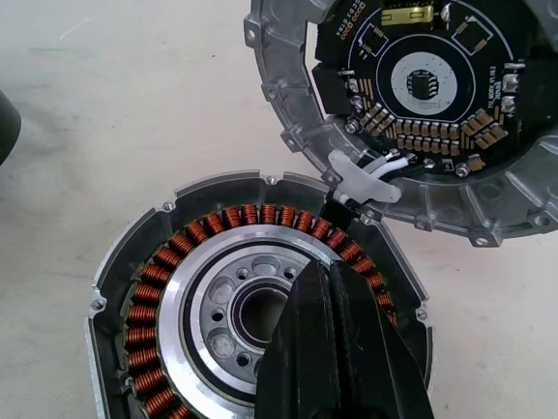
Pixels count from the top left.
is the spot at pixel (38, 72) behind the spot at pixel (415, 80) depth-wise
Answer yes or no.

Yes

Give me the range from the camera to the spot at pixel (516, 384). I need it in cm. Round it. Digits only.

13

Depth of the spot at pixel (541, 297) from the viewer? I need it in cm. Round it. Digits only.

15

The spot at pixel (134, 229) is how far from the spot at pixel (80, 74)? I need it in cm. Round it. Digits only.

12

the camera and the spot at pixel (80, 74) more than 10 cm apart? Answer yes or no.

Yes

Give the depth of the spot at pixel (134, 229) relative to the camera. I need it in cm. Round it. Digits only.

11

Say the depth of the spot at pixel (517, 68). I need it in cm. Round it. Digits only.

8

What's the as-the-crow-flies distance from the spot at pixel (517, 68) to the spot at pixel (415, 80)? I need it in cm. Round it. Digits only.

2

